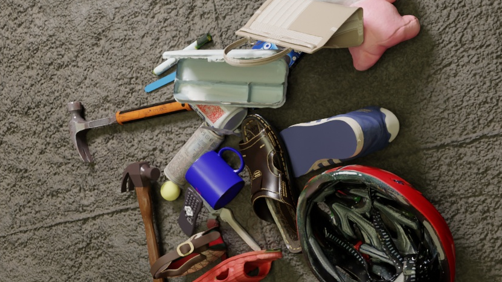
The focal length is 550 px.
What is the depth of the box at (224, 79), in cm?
94.8
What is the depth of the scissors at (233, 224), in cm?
109.5
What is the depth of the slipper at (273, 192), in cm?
99.1
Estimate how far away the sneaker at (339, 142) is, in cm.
95.3
